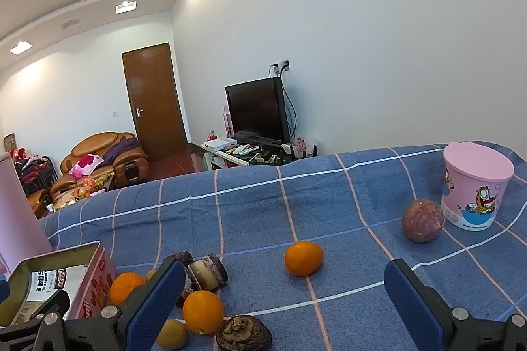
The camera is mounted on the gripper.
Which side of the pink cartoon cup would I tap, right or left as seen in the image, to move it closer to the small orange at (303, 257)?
right
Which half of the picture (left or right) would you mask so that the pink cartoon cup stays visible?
left
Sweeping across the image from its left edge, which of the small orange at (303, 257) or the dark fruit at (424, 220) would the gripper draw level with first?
the small orange
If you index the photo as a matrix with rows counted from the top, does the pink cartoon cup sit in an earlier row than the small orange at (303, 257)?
yes
